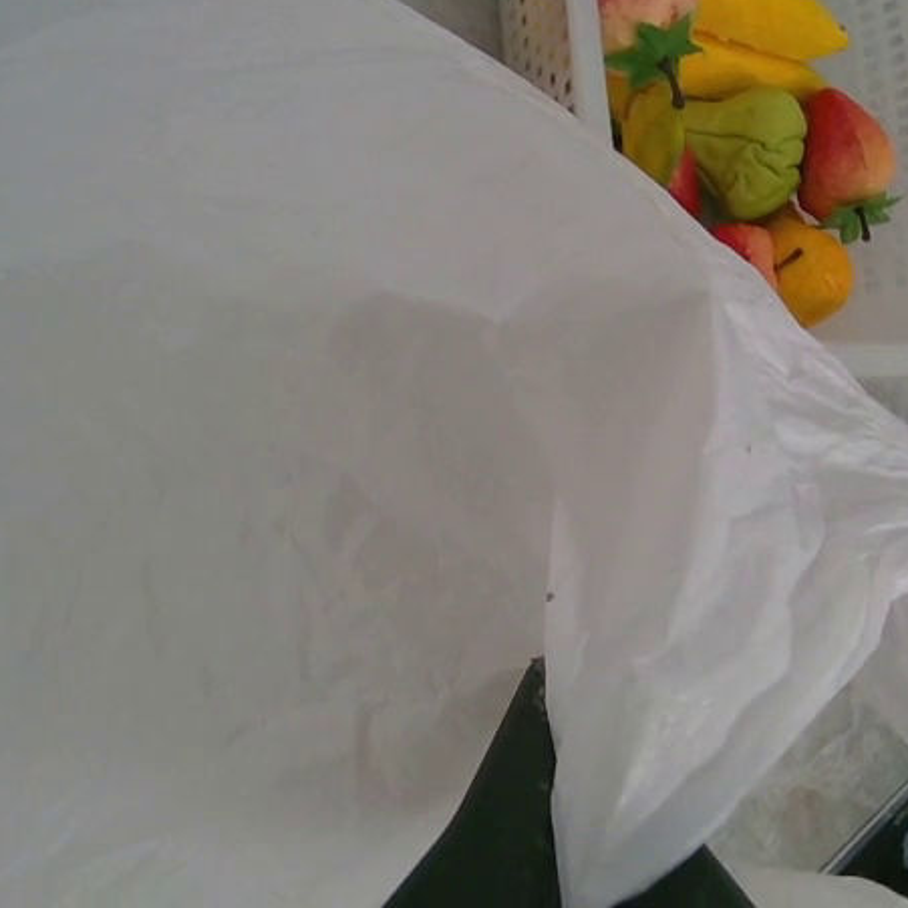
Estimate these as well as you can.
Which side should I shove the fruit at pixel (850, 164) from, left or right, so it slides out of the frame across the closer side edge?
Left.
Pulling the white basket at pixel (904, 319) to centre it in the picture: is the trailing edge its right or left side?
Right.
